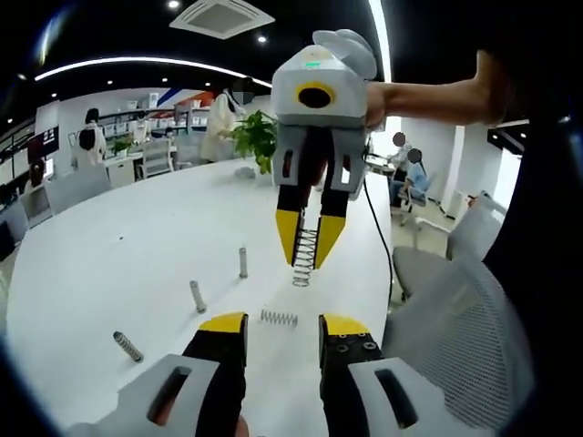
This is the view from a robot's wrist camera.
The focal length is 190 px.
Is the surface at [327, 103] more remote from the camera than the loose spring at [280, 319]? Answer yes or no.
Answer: No.
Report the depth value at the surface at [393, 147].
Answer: Approximately 2.874 meters.
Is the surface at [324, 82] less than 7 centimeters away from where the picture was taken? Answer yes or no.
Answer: No.
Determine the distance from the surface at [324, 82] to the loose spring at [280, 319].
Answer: Straight line: 0.277 meters.
